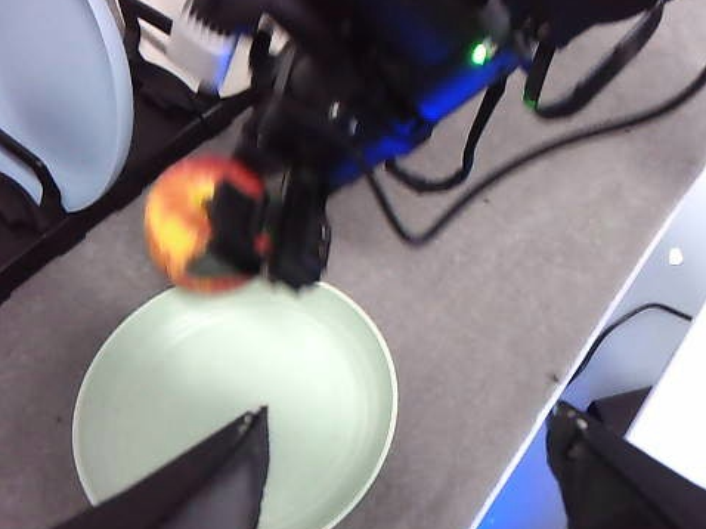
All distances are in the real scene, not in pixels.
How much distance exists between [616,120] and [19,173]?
0.495 meters

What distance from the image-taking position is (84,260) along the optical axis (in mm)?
528

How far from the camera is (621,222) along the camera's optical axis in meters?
0.536

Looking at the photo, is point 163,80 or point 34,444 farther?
point 163,80

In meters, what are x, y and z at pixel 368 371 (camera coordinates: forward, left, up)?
(0.458, -0.011, -0.074)

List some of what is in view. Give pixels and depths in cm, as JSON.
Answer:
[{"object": "apple", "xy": [204, 223], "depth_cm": 36.9}]

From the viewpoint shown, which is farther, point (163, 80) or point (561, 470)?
point (163, 80)

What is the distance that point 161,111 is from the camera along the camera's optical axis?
0.597 metres

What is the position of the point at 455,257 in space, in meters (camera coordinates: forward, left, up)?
(0.522, -0.081, 0.005)

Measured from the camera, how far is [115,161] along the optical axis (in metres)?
0.480

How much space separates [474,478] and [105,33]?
361 mm

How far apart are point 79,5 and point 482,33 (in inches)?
12.26

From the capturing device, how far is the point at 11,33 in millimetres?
514

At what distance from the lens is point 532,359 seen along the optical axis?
1.543 ft

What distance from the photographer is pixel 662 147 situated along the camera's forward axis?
581 millimetres

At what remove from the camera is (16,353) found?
486 millimetres

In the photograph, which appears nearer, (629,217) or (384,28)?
(384,28)

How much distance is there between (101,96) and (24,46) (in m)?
0.086
